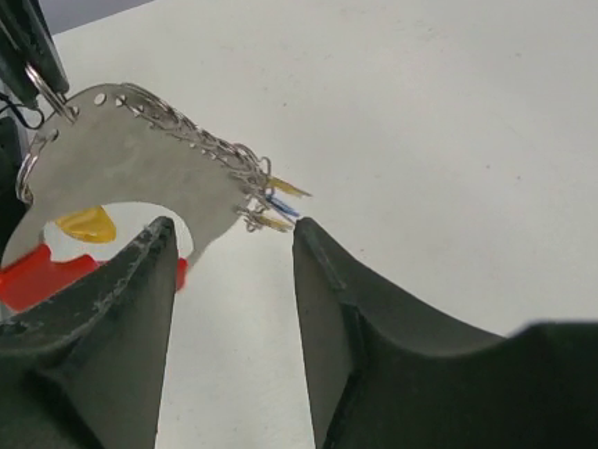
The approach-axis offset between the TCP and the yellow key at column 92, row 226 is 17 mm.
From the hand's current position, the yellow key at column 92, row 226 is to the left.
